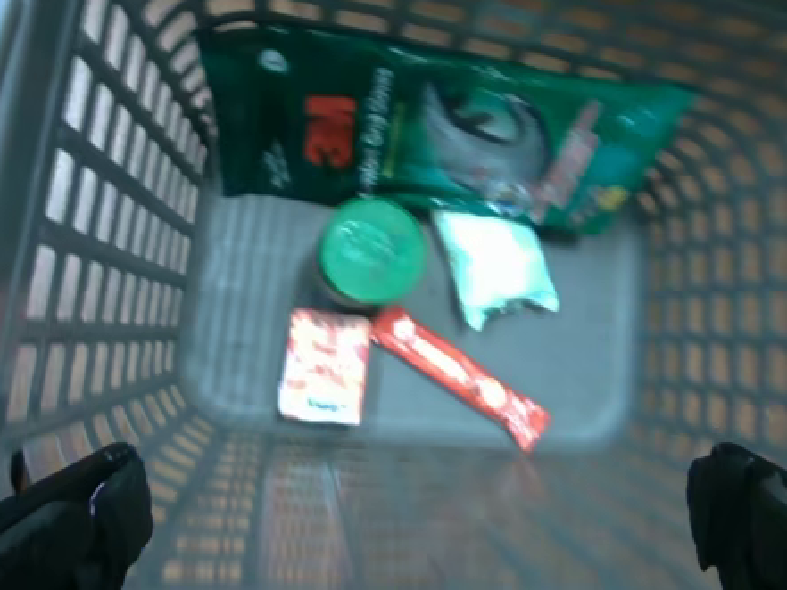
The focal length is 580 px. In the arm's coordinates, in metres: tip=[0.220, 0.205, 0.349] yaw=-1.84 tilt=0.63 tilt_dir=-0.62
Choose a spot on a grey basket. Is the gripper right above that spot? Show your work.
Grey basket: pixel (79, 332)
Spot straight below the gripper: (312, 375)
Gap right in the image ≈ -0.105 m
Gap up in the image ≈ 0.024 m
Image right, in the arm's axes = (cos(yaw), sin(yaw)) = (cos(-1.84), sin(-1.84)) = (-0.266, -0.964)
Image up, in the arm's axes = (-sin(yaw), cos(yaw)) = (0.964, -0.266)
Move = gap right × image right + gap up × image up = -0.105 × (-0.266, -0.964) + 0.024 × (0.964, -0.266) = (0.051, 0.095) m
New position = tip + move = (0.220, 0.205) + (0.051, 0.095) = (0.271, 0.300) m
Length of the move = √(0.051² + 0.095²) = 0.108 m
Lined up (within 0.02 m)? 0.108 ≥ 0.02, so no
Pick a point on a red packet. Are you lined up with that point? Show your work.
Red packet: pixel (400, 334)
Spot straight below the gripper: (312, 375)
Gap right in the image ≈ 0.064 m
Gap up in the image ≈ 0.029 m
Image right, in the arm's axes = (cos(yaw), sin(yaw)) = (cos(-1.84), sin(-1.84)) = (-0.266, -0.964)
Image up, in the arm's axes = (-sin(yaw), cos(yaw)) = (0.964, -0.266)
Move = gap right × image right + gap up × image up = 0.064 × (-0.266, -0.964) + 0.029 × (0.964, -0.266) = (0.011, -0.069) m
New position = tip + move = (0.220, 0.205) + (0.011, -0.069) = (0.231, 0.136) m
Length of the move = √(0.011² + (-0.069)²) = 0.070 m
Lined up (within 0.02 m)? 0.070 ≥ 0.02, so no
